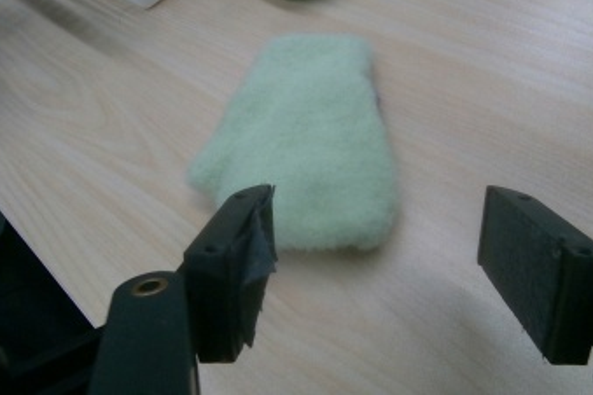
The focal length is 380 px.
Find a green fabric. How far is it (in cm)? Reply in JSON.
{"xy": [298, 140], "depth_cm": 16.0}
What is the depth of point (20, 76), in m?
0.24
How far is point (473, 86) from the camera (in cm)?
17.2
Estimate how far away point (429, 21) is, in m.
0.20
